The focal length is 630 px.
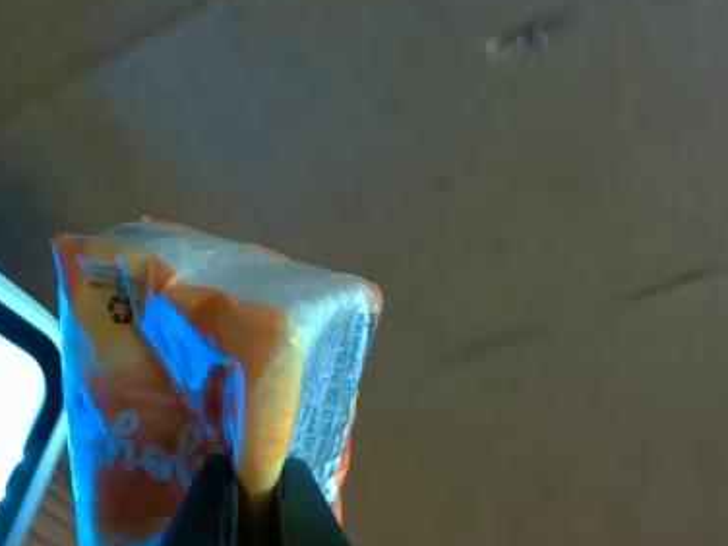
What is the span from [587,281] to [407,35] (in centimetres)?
10.0

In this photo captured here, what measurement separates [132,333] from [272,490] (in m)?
0.035

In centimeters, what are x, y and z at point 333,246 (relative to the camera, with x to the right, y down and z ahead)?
(-1.0, -0.8, 20.0)

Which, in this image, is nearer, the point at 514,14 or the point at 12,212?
the point at 514,14

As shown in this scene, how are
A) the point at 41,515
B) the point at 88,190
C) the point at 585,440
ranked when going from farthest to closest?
the point at 585,440 → the point at 41,515 → the point at 88,190

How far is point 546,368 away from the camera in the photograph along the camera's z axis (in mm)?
235

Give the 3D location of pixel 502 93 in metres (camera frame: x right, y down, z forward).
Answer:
(0.036, -0.048, 0.174)

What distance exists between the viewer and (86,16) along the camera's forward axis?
0.153 m

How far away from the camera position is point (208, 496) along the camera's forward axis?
7.7 centimetres

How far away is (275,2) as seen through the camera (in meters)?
0.155

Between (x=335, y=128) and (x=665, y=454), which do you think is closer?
(x=335, y=128)

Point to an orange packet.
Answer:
(212,368)

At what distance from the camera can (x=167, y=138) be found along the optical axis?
6.88 inches

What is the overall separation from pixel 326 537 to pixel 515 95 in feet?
0.451

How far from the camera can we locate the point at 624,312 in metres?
0.220

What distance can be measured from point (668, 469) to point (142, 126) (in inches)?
9.31

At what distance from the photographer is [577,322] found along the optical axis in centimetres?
22.2

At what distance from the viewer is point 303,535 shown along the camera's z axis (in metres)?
0.069
